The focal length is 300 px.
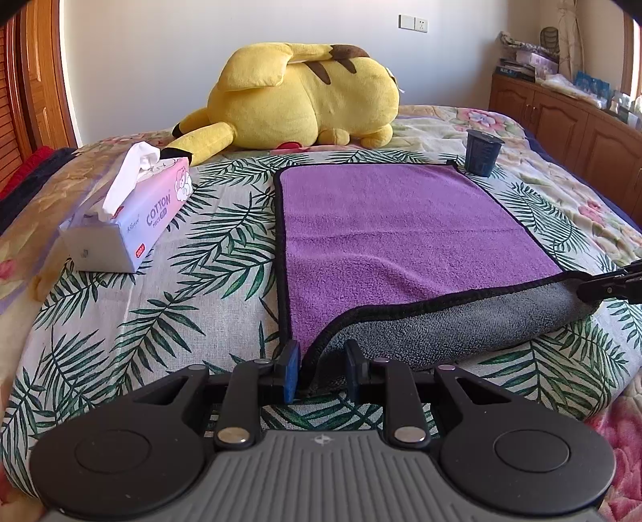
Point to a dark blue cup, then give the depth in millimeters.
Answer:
(484, 153), 390 millimeters

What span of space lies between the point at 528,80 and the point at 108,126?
2.33 m

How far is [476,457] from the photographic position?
0.159 feet

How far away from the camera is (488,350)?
170mm

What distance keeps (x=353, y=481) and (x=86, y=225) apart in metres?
0.27

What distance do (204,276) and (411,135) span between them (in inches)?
23.61

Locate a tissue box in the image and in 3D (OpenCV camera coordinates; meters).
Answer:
(133, 217), at (-0.163, -0.052, 0.215)

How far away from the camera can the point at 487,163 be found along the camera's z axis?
15.76 inches

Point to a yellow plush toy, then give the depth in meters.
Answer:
[305, 96], 0.475 meters

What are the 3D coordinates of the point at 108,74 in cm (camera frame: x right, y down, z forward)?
(-111.3, -105.7, 96.2)

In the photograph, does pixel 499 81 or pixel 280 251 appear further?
pixel 499 81

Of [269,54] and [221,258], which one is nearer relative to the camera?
[221,258]

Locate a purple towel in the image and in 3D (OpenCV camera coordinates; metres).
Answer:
[381, 225], at (0.055, -0.050, 0.279)

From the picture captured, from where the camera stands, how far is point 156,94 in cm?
113.9

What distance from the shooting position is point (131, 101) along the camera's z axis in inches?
44.03

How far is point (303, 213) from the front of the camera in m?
0.29

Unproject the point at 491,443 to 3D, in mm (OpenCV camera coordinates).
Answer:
(38, 37, 52)

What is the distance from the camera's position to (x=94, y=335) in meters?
0.18

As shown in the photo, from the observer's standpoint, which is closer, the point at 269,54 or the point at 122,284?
the point at 122,284

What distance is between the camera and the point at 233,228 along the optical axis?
27.6cm

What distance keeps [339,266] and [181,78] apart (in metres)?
1.52
